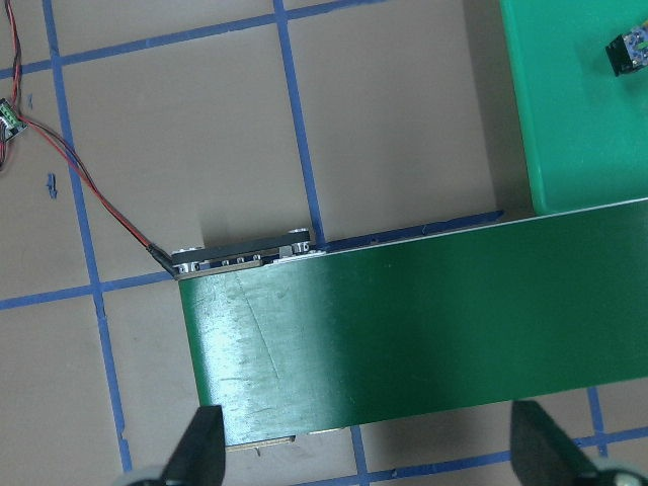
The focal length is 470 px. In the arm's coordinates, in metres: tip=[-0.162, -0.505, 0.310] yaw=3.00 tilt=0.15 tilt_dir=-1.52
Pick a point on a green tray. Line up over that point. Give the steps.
Green tray: at (583, 115)
Spot straight below the gripper: (352, 321)
Gap right in the image ≈ 0.235 m
Gap up in the image ≈ 0.192 m
Image right, in the arm's axes = (cos(yaw), sin(yaw)) = (cos(3.00), sin(3.00)) = (-0.990, 0.141)
Image up, in the arm's axes = (-sin(yaw), cos(yaw)) = (-0.141, -0.990)
Move = gap right × image right + gap up × image up = 0.235 × (-0.990, 0.141) + 0.192 × (-0.141, -0.990) = (-0.260, -0.157) m
New position = tip + move = (-0.162, -0.505) + (-0.260, -0.157) = (-0.422, -0.662) m
Length of the move = √((-0.260)² + (-0.157)²) = 0.304 m
Already lined up (within 0.02 m)? 0.304 ≥ 0.02, so no
